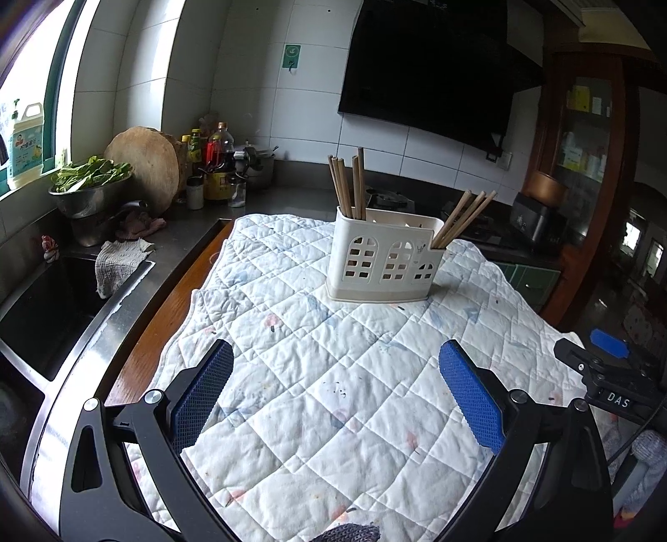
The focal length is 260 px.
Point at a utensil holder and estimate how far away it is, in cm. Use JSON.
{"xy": [383, 260], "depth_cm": 40.4}
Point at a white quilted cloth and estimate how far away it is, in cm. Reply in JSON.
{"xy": [337, 420], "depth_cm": 24.6}
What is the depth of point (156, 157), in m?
0.560
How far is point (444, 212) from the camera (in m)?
1.196
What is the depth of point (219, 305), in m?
0.365
